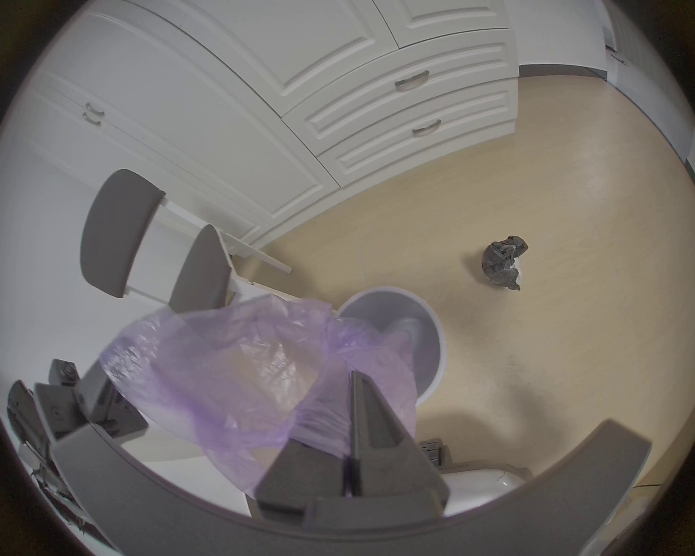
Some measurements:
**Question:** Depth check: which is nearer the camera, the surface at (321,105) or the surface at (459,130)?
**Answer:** surface at (321,105)

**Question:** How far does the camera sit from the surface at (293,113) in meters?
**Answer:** 0.438

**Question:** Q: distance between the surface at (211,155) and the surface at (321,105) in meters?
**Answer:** 0.412

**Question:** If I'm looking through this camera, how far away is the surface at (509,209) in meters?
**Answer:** 0.460

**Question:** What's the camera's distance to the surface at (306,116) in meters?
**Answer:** 0.456

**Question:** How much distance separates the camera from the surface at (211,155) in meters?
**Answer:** 0.494

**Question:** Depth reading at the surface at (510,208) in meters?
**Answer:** 0.460

